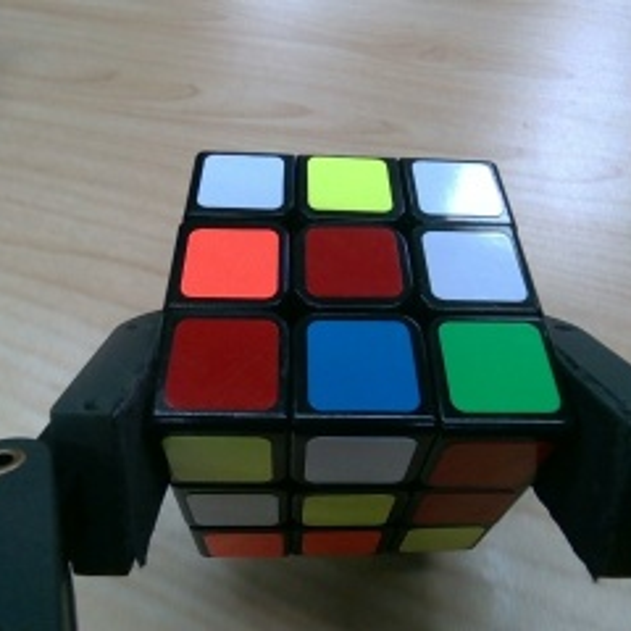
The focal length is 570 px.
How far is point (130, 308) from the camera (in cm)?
17.4
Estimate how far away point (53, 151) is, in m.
0.223
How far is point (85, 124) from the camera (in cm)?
23.2
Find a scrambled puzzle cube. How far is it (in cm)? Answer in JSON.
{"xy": [361, 419], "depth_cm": 6.8}
